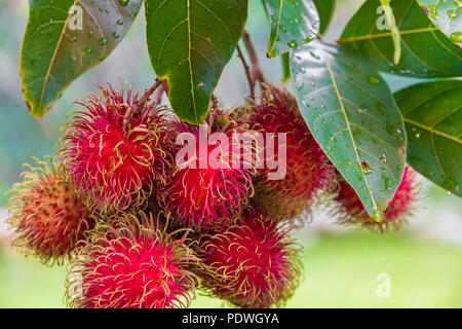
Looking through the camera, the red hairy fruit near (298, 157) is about 32.2cm away.
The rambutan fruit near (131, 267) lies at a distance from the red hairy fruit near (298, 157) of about 9.3cm.
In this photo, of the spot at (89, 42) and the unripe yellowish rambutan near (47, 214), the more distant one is the unripe yellowish rambutan near (47, 214).
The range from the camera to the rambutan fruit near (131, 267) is 29.3cm.
